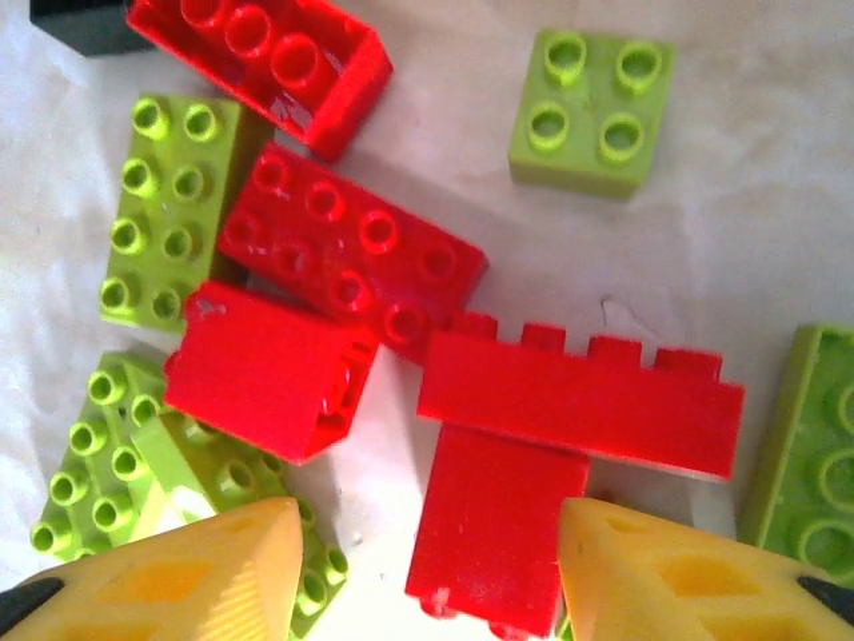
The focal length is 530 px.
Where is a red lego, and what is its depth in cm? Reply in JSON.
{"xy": [274, 374], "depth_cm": 11.9}
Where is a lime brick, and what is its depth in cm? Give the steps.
Pixel: (194, 147)
Opposite edges: (164, 330), (206, 100)
Apparent span = √((206 - 164)² + (330 - 100)²) = 234 px
Physical span ≈ 6.1 cm
Distance from the camera = focal length × physical span / apparent span = 530 × 6.1 / 234 = 13.8 cm
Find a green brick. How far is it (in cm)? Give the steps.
Pixel: (594, 96)
Opposite edges: (522, 97), (658, 126)
Apparent span = √((658 - 522)² + (126 - 97)²) = 139 px
Physical span ≈ 3.1 cm
Distance from the camera = focal length × physical span / apparent span = 530 × 3.1 / 139 = 11.8 cm
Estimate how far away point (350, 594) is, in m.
0.147
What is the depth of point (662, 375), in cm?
10.3
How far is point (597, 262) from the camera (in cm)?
13.6
